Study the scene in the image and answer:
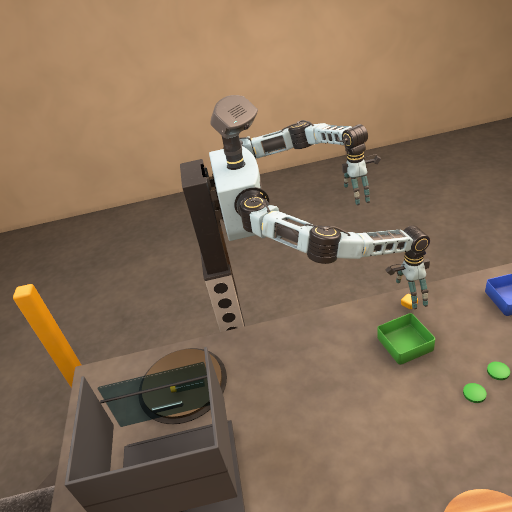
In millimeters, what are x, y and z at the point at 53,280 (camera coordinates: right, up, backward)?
(-1511, -183, -3546)

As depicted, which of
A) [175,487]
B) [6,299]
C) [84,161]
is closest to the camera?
[175,487]

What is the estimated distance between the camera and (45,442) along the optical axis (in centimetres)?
245.0

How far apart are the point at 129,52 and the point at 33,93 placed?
2.615 feet

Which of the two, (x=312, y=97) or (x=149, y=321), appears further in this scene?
(x=312, y=97)

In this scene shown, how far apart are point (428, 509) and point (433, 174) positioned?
3177mm

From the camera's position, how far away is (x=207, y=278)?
6.063ft

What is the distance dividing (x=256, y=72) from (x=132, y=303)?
6.729ft

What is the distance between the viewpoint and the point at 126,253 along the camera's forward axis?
3.671m

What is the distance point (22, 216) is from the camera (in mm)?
4179

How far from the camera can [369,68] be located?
3.915 m

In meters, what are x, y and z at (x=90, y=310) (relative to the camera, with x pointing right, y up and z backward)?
(-1.118, -0.368, -3.210)

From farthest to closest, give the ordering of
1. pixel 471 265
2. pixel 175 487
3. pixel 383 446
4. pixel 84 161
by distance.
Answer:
pixel 84 161
pixel 471 265
pixel 383 446
pixel 175 487

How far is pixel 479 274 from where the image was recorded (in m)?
1.708

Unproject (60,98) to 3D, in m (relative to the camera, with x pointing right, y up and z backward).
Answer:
(-1.502, 1.210, -3.651)

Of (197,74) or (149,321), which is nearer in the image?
(149,321)

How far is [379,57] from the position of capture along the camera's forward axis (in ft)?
12.715

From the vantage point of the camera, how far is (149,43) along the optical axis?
11.573ft

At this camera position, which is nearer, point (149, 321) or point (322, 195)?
point (149, 321)

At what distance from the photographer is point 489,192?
3540 millimetres

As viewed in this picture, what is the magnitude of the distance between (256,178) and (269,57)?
2.492 metres

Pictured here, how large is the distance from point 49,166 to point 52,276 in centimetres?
98.7

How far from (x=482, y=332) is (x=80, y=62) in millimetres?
3312
